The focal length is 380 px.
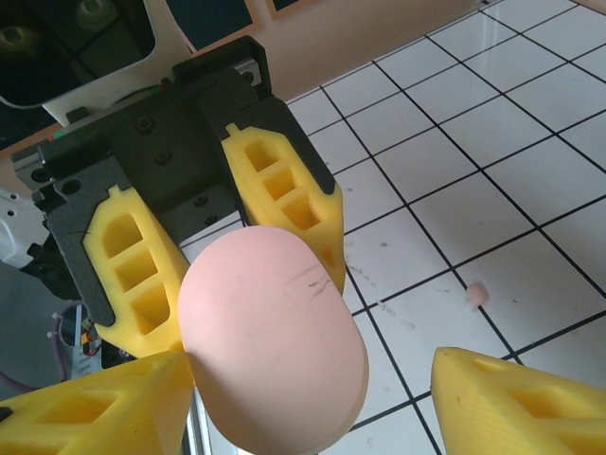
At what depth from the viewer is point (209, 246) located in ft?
0.341

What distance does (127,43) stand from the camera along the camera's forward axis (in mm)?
112

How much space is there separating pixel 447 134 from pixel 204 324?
49.3 centimetres

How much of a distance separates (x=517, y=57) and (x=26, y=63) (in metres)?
0.627

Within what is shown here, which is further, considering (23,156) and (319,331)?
(23,156)

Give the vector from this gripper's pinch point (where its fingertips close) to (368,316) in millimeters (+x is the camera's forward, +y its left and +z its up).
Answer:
(301, -68, -55)

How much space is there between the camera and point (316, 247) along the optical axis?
0.373 ft

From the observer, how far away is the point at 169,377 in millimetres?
81

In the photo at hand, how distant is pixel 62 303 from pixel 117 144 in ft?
1.743

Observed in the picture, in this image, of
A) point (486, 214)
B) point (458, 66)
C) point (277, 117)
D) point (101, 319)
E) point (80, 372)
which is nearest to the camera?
point (101, 319)

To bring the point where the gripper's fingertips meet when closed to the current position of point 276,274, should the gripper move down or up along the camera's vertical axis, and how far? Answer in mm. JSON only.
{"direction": "up", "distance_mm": 24}

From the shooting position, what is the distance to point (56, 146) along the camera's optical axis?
117 millimetres

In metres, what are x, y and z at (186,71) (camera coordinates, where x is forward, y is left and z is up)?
(0.131, 0.041, 0.056)

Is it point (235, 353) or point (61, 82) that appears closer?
point (235, 353)

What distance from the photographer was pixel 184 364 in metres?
0.090

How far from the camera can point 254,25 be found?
0.615 m

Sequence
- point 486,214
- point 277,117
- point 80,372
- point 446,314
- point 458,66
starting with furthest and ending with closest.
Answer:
point 458,66 → point 80,372 → point 486,214 → point 446,314 → point 277,117

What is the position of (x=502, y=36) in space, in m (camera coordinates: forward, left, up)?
(0.581, -0.313, 0.306)

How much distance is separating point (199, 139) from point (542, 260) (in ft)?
1.214

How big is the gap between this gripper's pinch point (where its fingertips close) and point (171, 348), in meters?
0.038

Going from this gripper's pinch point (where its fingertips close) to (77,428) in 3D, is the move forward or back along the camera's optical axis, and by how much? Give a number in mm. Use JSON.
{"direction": "back", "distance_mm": 34}

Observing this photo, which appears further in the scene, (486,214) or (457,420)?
(486,214)

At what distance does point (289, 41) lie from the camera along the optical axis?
647 millimetres

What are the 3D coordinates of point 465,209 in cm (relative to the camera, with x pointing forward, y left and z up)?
(43.0, -18.8, 2.5)

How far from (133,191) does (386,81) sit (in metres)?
0.573

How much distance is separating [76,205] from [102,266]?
0.021 m

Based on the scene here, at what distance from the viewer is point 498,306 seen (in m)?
0.361
